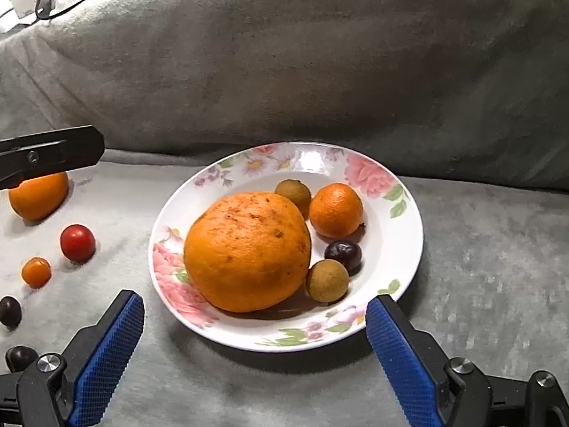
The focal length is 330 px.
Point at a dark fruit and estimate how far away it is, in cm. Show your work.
Location: (344, 253)
Edge pixels: (330, 243), (361, 265)
Apparent size = sqrt((361 - 330)^2 + (265 - 243)^2) = 38 px
Physical size ≈ 2.4 cm
Distance = focal length * physical size / apparent size = 330 * 2.4 / 38 = 20.8 cm
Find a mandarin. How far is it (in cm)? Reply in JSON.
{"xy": [336, 211], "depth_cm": 20.6}
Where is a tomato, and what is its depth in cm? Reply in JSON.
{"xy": [78, 243], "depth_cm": 24.3}
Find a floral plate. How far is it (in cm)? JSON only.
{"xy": [402, 214], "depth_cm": 20.0}
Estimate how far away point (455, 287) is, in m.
0.18
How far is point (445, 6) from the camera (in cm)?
16.7
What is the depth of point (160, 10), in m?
0.23
